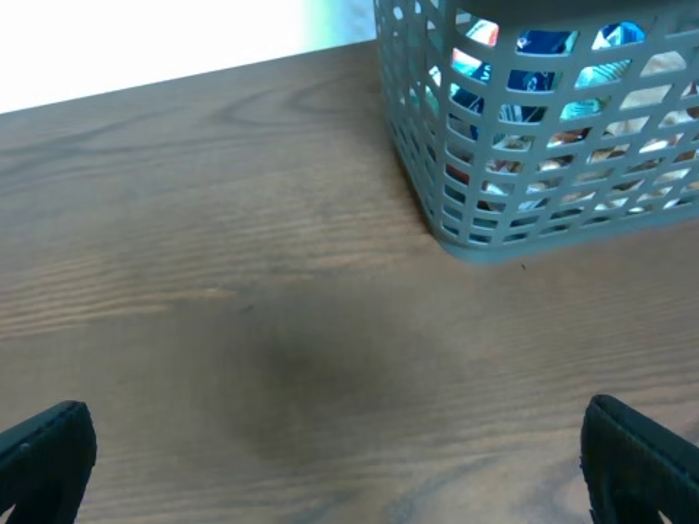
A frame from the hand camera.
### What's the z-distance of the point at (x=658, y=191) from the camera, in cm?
About 40.2 centimetres.

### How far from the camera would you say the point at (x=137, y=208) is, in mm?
About 484 millimetres.

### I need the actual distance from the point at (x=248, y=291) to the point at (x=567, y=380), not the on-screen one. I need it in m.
About 0.272 metres.

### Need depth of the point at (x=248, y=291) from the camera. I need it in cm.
About 42.5 centimetres.

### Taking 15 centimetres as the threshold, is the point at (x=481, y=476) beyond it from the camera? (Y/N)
Y.

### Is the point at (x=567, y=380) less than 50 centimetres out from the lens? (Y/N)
Y.

